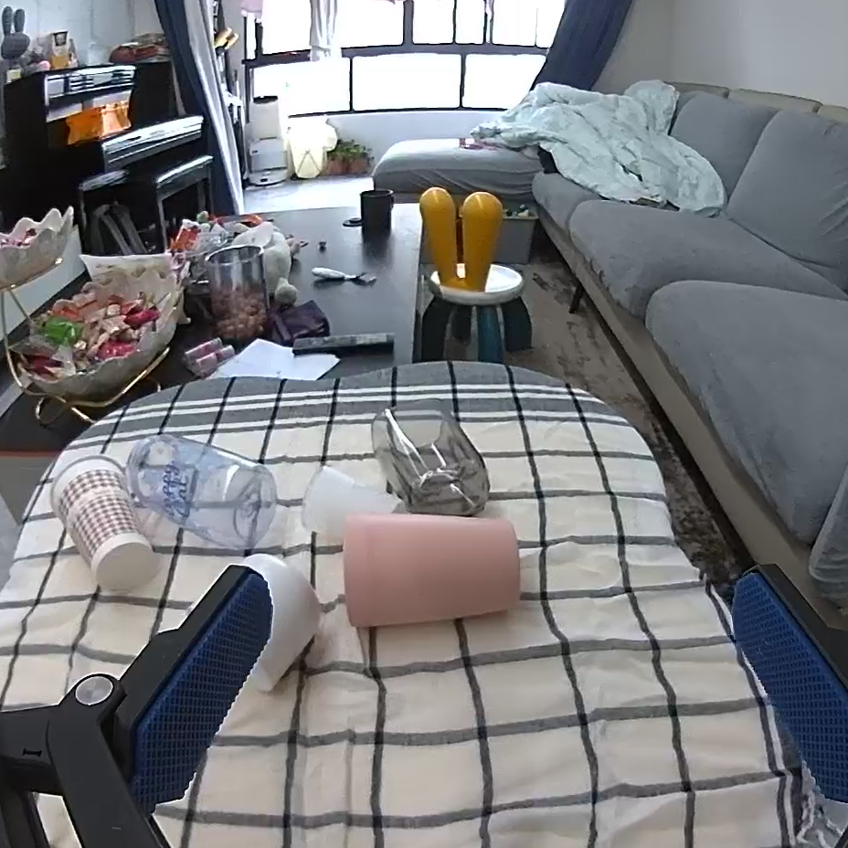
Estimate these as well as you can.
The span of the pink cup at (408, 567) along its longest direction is 10.4 cm.
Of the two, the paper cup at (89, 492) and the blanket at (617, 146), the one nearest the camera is the paper cup.
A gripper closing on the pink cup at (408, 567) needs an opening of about 6.5 cm.
